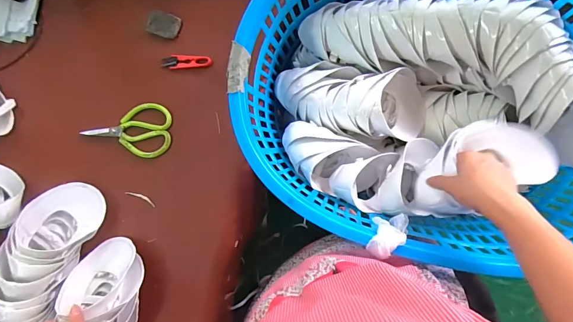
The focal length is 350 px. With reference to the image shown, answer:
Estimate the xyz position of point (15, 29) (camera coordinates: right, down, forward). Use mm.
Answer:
(-523, -255, 662)

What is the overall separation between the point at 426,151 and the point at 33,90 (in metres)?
0.77

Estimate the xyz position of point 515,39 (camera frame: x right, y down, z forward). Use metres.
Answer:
(0.372, -0.198, 0.568)

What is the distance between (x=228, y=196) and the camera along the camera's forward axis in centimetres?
64.8

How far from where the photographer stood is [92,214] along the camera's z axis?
636mm

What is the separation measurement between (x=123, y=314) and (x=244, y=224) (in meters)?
0.26

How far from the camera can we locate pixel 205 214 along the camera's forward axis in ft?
2.13

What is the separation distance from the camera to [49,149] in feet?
2.25

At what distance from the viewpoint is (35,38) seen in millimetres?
682

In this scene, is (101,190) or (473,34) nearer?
(473,34)

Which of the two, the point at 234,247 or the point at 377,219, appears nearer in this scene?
the point at 377,219

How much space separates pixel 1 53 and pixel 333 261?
0.74 metres

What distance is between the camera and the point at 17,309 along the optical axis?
58.9 cm

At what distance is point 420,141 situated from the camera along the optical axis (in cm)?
65.5

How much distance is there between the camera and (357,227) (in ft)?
1.71

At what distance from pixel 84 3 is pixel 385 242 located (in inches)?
27.95

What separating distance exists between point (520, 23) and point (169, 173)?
25.32 inches

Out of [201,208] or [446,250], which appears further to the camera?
[201,208]

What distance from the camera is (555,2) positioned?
564 millimetres

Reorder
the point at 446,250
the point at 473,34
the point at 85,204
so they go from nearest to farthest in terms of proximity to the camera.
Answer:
1. the point at 446,250
2. the point at 473,34
3. the point at 85,204

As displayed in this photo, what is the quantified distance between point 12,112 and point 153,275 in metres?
0.42

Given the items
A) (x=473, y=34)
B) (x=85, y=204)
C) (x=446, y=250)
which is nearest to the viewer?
(x=446, y=250)

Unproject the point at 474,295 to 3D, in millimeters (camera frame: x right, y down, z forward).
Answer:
(299, 214, 559)
